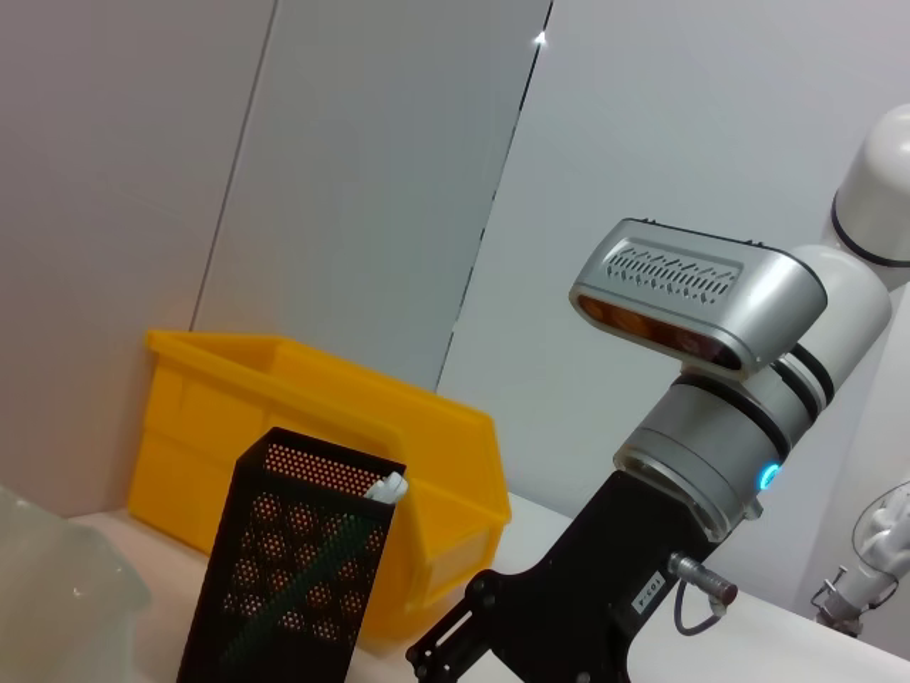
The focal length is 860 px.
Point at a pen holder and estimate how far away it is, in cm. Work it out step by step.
Pixel: (302, 537)
Edges: (212, 550), (368, 593)
Apparent span = √((368 - 212)² + (593 - 550)²) = 162 px
Real span ≈ 7.0 cm
Depth = focal length · real span / apparent span = 860 · 7.0 / 162 = 37.2 cm
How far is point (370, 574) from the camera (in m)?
0.376
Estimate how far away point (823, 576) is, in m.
2.118
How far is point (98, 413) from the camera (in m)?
0.525
